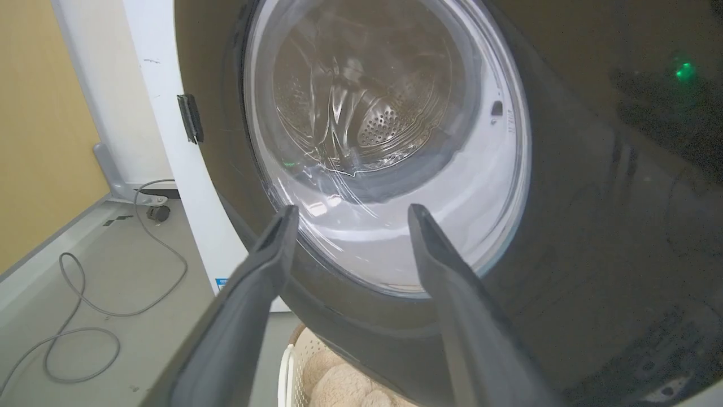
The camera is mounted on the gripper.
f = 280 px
So how much further back is pixel (52,252) than pixel (114,379), then? Reply in plain English.
=> Depth difference is 23.6 cm.
I'm wondering how far pixel (56,357) is from pixel (115,70). Reply in plain English.
=> roughly 78.3 cm
Compare pixel (115,70) with pixel (100,307): which one is closer to the camera? Reply in plain English.
=> Going with pixel (100,307).
Calculate the distance from pixel (120,282) to pixel (114,379). Reply in plain English.
=> Close to 28.7 cm.
Is the distance from the camera to pixel (120,282) smaller than the distance from the camera to pixel (56,357)? (Y/N)
=> N
What's the spatial distance between pixel (209,262) and pixel (52,252)? Reply in plain English.
=> It's about 63.4 cm.
Estimate how far from the lens pixel (209,262) is. Reply in plain English.
=> Looks like 53.0 cm.
